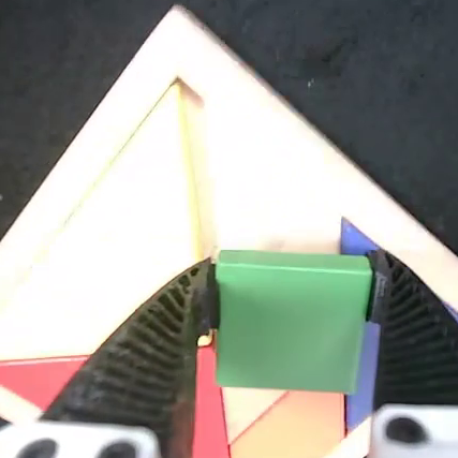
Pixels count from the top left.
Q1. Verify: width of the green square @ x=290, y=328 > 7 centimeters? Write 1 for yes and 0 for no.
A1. 0

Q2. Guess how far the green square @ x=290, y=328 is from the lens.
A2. about 12.6 centimeters

